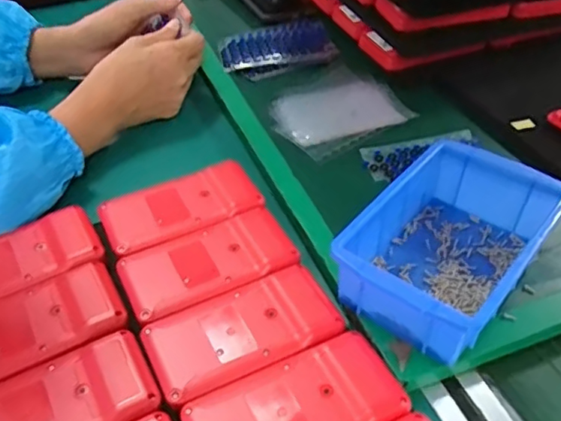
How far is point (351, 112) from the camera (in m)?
0.516
